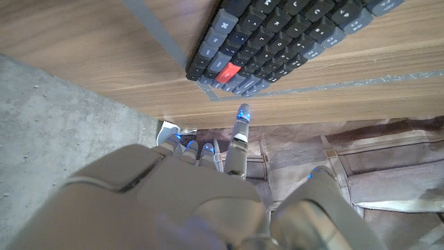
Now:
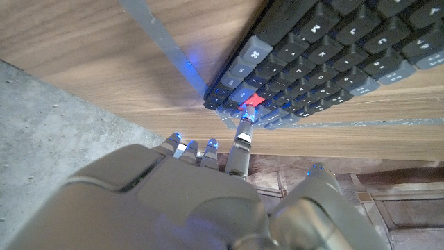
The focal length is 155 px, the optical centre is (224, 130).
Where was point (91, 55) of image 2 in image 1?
[73, 31]
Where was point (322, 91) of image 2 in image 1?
[283, 56]
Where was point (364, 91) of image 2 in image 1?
[314, 54]
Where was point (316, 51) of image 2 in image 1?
[272, 21]
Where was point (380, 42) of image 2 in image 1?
[316, 12]
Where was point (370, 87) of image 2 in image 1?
[318, 50]
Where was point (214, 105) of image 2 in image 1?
[195, 76]
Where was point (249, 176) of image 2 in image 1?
hidden
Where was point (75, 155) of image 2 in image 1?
[65, 135]
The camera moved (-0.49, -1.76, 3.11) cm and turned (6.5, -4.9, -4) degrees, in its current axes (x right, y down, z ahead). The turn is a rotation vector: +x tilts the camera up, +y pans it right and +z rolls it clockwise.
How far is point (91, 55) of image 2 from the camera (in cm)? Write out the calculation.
In image 1: (73, 31)
Lens distortion: small, but non-square pixels can throw off triangulation
Estimated depth ~ 15.8 cm
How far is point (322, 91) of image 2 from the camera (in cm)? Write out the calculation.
In image 1: (283, 56)
Lens distortion: small, but non-square pixels can throw off triangulation
Estimated depth ~ 13.7 cm
